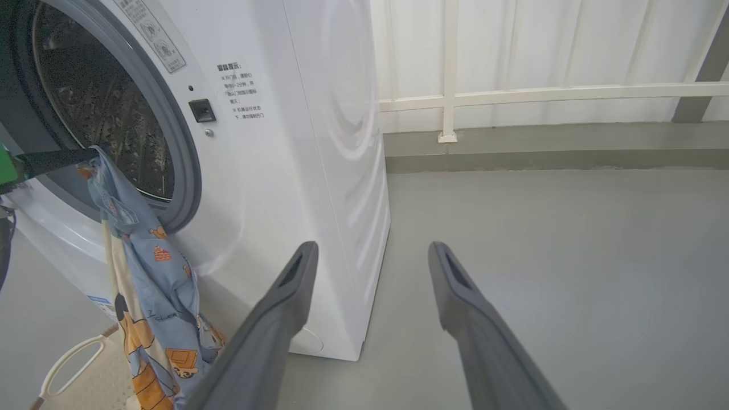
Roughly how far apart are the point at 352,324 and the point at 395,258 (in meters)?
0.285

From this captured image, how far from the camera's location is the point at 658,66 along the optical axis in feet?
2.755

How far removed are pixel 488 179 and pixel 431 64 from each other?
0.437 meters

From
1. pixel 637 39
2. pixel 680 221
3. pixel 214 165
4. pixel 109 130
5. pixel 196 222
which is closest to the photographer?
pixel 214 165

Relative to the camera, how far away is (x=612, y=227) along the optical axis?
68.5 centimetres

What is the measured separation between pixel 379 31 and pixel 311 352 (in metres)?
0.941

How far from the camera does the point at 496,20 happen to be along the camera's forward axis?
0.848m

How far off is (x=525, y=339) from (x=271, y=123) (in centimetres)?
54.6

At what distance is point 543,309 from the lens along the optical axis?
539 millimetres

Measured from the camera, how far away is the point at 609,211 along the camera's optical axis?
73.4 centimetres

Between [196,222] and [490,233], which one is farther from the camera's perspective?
[490,233]

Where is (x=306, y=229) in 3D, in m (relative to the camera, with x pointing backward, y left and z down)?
(-0.317, 0.068, 0.029)

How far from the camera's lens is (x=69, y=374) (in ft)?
1.396

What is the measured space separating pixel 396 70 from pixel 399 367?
898 mm

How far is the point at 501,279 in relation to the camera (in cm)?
61.3

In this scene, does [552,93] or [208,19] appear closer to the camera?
[208,19]

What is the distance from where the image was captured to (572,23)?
0.820 m

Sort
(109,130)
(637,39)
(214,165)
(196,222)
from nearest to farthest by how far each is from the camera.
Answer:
(214,165)
(196,222)
(109,130)
(637,39)

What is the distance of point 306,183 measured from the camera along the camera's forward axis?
11.37 inches

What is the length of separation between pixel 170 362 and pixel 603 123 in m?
1.434

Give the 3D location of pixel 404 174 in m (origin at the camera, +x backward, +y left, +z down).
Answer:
(-1.081, -0.147, -0.116)

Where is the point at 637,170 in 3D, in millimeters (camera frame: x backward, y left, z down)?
(-861, -867, -110)

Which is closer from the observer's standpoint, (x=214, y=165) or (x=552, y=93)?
(x=214, y=165)
